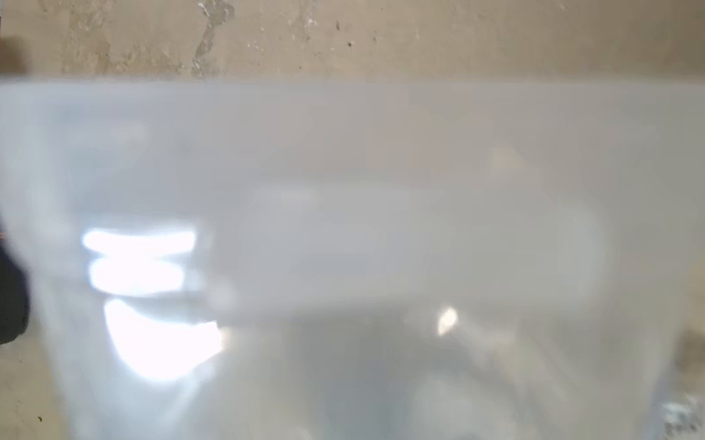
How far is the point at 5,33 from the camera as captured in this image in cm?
48.4

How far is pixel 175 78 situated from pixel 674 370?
0.330m

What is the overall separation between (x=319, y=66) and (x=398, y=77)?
0.052 m

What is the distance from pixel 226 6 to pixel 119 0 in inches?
5.12

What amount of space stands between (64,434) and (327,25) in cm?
42.6

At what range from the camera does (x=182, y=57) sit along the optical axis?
0.321 metres

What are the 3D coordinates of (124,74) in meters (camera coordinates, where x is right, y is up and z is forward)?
(-0.181, 0.108, 0.361)

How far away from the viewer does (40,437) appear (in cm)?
45.4

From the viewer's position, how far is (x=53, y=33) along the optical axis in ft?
1.400

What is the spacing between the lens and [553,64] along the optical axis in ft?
0.611

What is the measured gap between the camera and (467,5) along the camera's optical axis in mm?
206

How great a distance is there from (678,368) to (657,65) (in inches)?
4.18

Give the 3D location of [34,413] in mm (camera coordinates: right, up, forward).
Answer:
(-324, -184, 461)

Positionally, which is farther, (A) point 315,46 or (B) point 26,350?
(B) point 26,350

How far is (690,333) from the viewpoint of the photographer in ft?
0.528

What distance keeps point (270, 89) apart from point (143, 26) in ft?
0.484

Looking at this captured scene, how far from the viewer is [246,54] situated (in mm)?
286

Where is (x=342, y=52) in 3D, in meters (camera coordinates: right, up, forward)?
(-0.005, 0.085, 0.245)

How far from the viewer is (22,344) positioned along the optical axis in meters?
0.472
